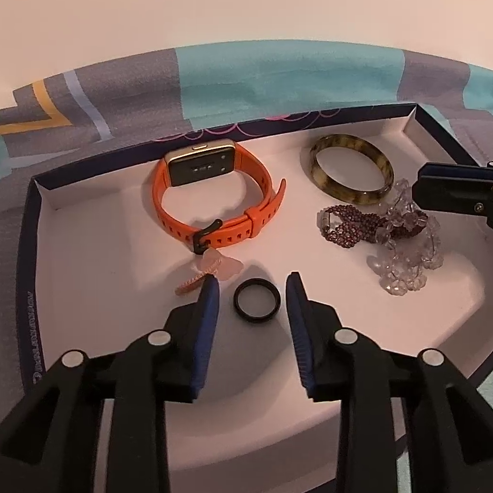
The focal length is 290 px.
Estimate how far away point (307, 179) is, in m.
0.19
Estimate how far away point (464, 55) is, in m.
0.32
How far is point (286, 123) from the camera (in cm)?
18.4
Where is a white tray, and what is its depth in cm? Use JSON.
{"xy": [252, 445], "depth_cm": 9.3}
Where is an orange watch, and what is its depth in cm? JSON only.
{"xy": [202, 162], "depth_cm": 16.6}
